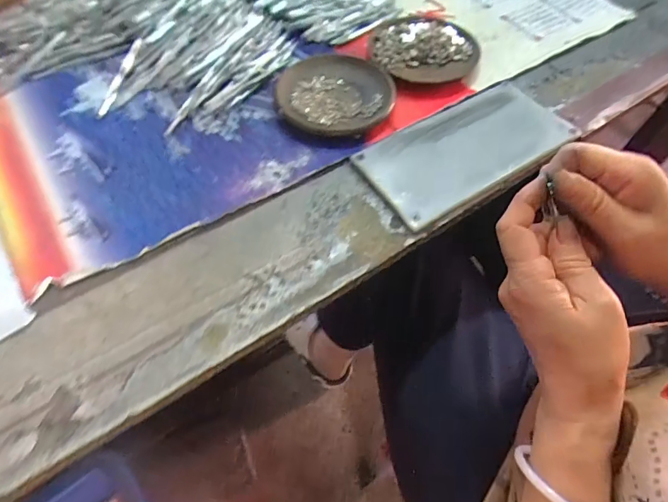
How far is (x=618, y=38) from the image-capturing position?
1.637ft

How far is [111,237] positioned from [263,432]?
2.093ft

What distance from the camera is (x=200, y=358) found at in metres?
0.293

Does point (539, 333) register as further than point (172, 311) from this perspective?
No

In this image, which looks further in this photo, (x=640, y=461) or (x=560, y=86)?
(x=560, y=86)

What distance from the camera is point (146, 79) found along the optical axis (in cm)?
44.8

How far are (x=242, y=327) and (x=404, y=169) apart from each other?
0.190 metres

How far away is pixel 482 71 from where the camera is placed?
16.82 inches

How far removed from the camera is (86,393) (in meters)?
0.282

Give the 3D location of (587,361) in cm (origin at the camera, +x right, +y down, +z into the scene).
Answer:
(14.2, 6.2, 24.2)

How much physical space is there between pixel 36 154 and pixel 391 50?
0.361 m

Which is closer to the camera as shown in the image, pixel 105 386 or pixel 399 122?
pixel 105 386

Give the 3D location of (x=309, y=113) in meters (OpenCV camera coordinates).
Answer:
(-0.024, -0.132, 0.415)

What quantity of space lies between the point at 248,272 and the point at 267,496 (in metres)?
0.660

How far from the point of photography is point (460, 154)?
15.36 inches

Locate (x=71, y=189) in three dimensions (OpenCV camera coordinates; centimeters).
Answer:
(-22.4, -5.2, 36.9)

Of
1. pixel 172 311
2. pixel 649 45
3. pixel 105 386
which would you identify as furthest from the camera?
pixel 649 45

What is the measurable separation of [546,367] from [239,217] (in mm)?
245

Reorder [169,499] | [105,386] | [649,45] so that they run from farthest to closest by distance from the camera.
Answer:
[169,499]
[649,45]
[105,386]

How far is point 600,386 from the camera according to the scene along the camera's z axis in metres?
0.242

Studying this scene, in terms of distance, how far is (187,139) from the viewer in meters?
0.406

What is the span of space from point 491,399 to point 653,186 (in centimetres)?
22.4

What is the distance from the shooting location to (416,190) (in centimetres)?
36.6
